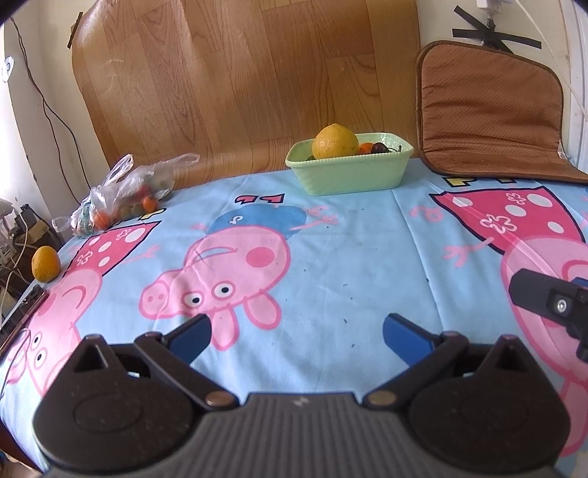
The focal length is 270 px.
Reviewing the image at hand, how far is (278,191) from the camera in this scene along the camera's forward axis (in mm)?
397

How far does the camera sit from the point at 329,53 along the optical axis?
379 millimetres

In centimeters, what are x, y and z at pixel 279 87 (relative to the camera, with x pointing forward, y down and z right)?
(43.4, -30.1, -3.9)

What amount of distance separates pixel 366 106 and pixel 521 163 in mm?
302

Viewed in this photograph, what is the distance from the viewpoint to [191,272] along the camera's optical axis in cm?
26.9

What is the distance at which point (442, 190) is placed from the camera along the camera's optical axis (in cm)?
31.1

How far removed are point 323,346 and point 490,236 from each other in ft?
0.638

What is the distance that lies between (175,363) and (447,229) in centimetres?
25.8

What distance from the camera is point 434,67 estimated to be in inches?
14.18

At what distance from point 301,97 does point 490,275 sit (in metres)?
0.429

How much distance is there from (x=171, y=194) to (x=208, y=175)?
88 millimetres

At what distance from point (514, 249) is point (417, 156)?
0.314 meters

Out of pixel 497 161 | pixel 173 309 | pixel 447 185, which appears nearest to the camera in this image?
pixel 173 309

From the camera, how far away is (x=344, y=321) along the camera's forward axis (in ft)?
0.616

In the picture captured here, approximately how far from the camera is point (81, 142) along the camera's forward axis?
525 millimetres

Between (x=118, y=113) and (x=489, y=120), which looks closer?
(x=489, y=120)

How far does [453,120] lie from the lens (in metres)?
0.409

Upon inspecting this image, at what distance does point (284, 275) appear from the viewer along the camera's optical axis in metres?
0.239

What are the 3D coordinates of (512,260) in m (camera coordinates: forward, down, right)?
(0.192, 0.007, 0.189)

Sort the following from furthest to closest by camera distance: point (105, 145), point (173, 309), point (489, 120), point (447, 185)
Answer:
point (105, 145)
point (489, 120)
point (447, 185)
point (173, 309)

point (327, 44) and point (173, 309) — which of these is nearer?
point (173, 309)

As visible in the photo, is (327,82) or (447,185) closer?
(447,185)

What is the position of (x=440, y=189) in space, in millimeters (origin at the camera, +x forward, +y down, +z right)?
(315, -82, 180)
